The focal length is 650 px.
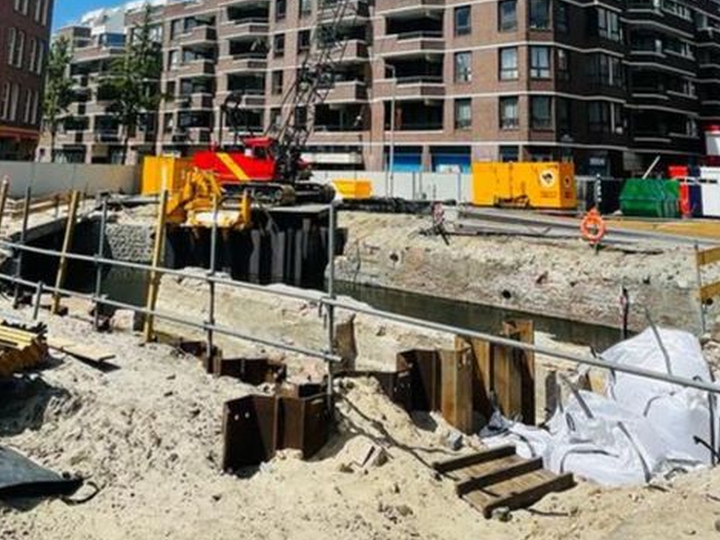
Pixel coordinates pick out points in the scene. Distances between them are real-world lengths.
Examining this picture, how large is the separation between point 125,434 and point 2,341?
186 cm

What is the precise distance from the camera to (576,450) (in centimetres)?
702

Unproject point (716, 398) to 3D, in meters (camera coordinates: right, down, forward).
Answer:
(3.88, 1.35, 7.33)

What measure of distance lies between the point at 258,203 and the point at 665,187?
21624 mm

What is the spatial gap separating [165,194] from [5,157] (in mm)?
37569

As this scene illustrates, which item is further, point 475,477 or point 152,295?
point 152,295

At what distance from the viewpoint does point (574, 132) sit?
41395 millimetres

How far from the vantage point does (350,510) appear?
206 inches

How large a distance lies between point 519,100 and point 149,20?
133 ft

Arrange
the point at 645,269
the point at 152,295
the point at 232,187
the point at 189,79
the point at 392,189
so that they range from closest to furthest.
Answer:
the point at 152,295
the point at 645,269
the point at 232,187
the point at 392,189
the point at 189,79

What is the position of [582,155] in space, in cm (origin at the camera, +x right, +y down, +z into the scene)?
(1442, -762, 4180)

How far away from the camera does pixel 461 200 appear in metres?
38.4

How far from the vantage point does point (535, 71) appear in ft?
132

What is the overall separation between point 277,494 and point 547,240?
20562 millimetres

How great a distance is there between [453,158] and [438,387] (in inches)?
1432

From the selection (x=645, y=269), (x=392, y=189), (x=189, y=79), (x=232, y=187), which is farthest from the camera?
(x=189, y=79)

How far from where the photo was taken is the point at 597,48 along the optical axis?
4276cm

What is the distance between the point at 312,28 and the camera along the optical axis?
4892 cm

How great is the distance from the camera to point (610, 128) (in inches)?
1711

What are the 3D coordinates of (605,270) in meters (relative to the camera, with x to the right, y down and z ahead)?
(7.97, -0.09, 21.34)

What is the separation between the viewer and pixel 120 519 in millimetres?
5039

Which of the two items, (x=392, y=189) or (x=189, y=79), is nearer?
(x=392, y=189)

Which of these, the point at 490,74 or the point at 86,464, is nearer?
the point at 86,464
